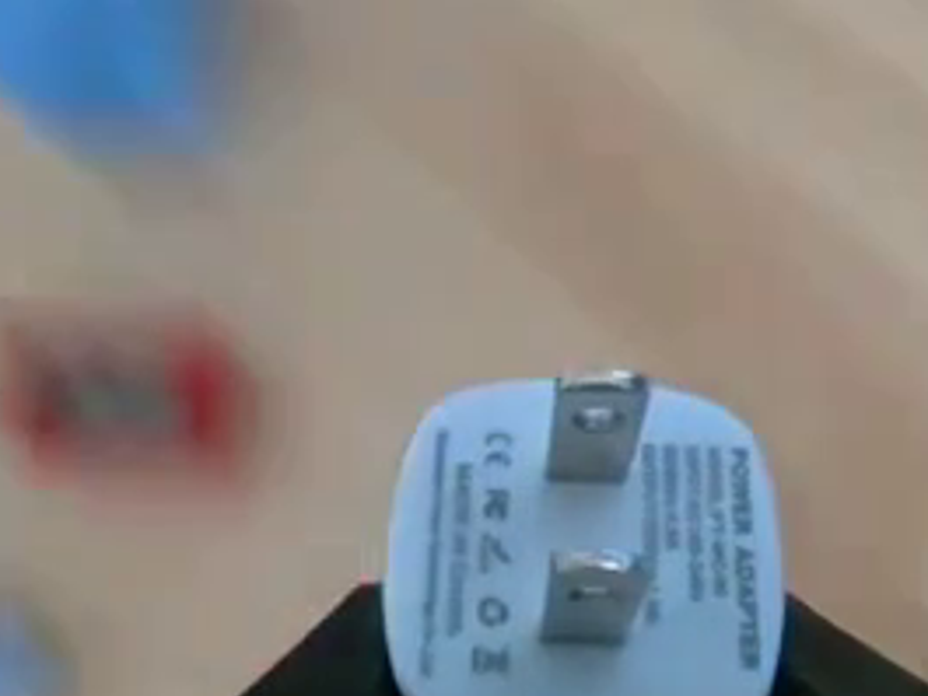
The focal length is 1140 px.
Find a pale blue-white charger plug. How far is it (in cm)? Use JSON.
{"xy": [586, 575], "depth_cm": 7.9}
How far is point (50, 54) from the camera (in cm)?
26.2
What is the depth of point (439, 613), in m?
0.086
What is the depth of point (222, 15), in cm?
29.5
